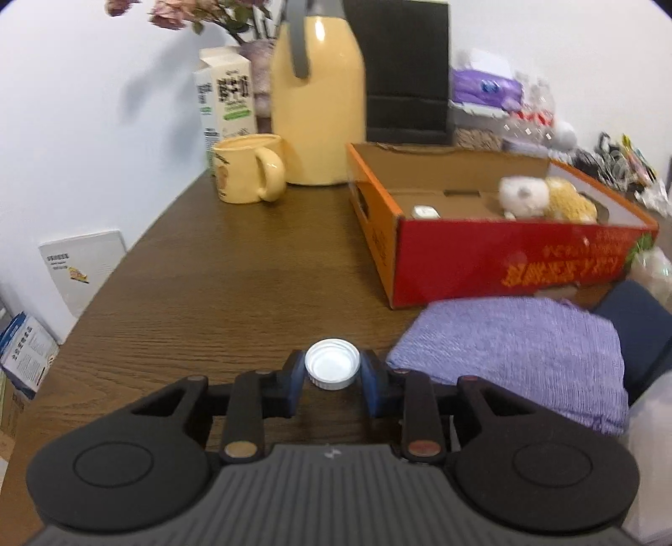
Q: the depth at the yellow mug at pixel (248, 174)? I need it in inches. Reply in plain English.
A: 14.4 inches.
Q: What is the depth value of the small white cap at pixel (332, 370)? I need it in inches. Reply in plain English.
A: That's 5.2 inches.
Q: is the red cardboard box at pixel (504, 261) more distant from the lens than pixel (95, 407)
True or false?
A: True
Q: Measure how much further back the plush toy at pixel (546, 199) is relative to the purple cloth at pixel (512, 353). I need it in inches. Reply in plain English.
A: Around 6.8 inches, I think.
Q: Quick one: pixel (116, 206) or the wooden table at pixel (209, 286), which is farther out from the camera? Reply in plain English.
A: Pixel (116, 206), it's more distant.
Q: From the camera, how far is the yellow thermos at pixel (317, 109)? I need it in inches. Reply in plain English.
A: Depth: 14.5 inches.
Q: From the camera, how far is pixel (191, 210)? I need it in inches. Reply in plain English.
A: Maybe 15.2 inches.
